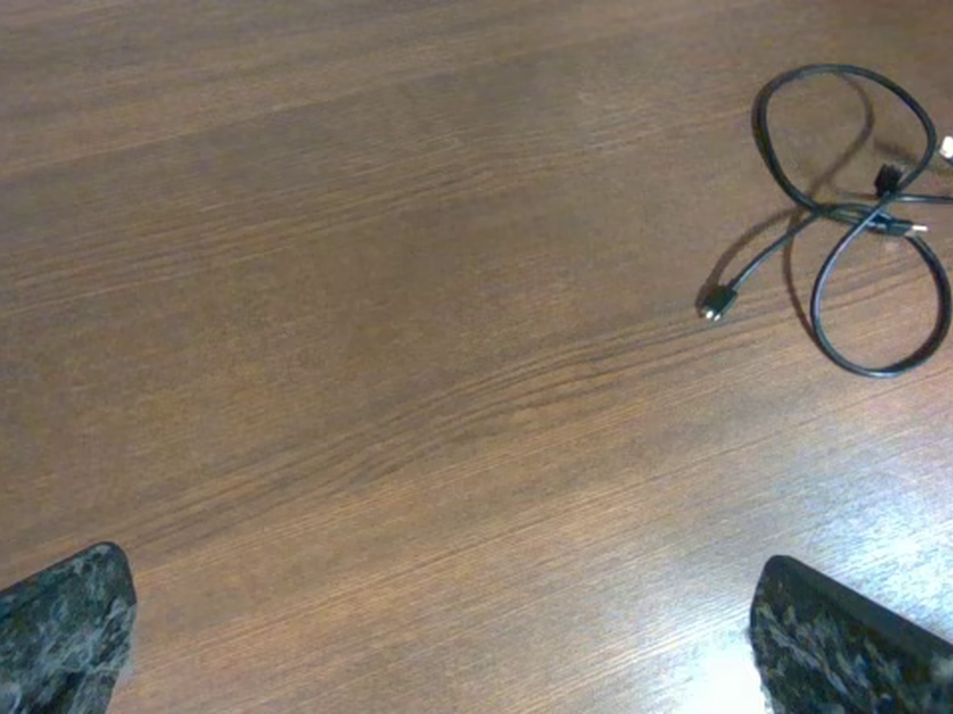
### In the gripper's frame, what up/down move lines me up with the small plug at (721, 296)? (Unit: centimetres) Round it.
down 10 centimetres

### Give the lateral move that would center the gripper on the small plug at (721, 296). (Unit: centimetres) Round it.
right 20 centimetres

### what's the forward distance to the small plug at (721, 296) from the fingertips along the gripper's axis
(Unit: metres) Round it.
approx. 0.38 metres

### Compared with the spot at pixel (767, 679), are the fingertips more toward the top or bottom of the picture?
top

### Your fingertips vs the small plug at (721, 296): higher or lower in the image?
lower

